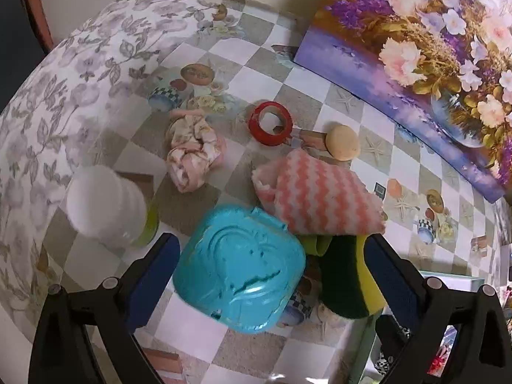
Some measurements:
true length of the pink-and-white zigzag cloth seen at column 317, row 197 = 11.1 centimetres
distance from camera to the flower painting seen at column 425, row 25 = 21.8 centimetres
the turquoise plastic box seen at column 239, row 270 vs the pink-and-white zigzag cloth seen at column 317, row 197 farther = the pink-and-white zigzag cloth
